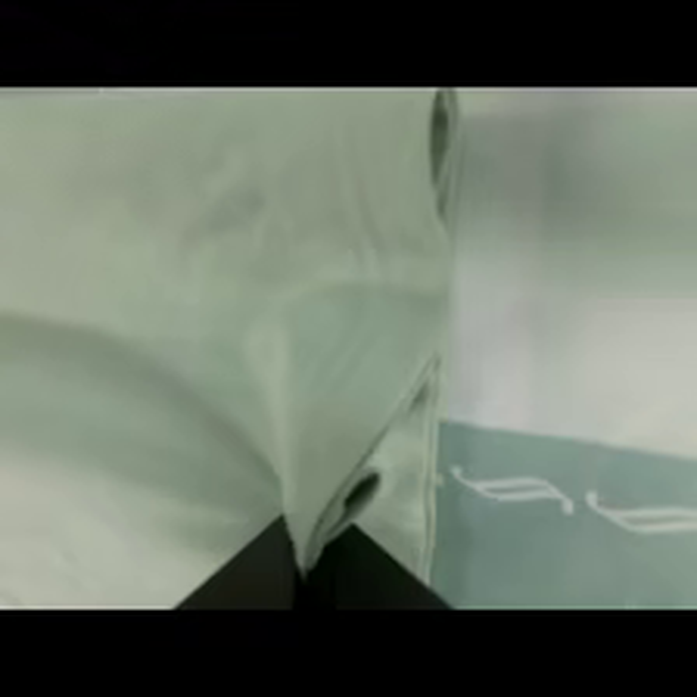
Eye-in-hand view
Q1. Need the closer of pixel x=676, y=443 and pixel x=530, y=536 to the camera. Format: JSON
A1. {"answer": "pixel x=676, y=443"}

Q2. I need to know: is pixel x=614, y=129 over 20 cm from the camera? Format: JSON
A2. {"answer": false}

Q3. Looking at this photo, what's the depth of pixel x=661, y=281, in centimetres? Format: JSON
A3. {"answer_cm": 15.7}

Q4. How far are pixel x=530, y=536 and pixel x=648, y=297 from each other, in centimetres? Format: JSON
A4. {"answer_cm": 8.1}

Q5. How much is the distance from pixel x=614, y=129 to pixel x=679, y=315, in centimetres? Format: JSON
A5. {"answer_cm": 4.4}

